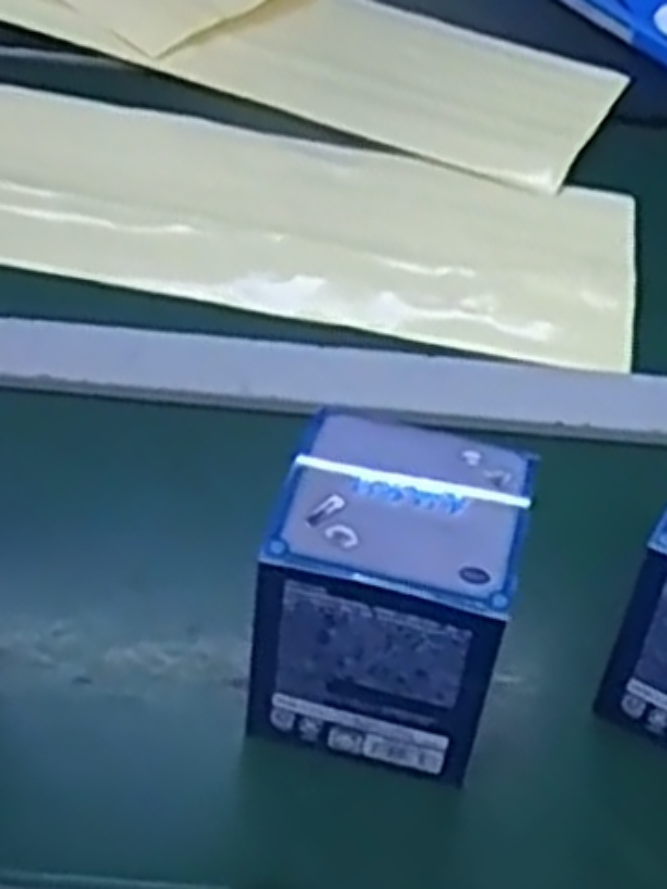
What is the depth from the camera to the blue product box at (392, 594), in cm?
46.8
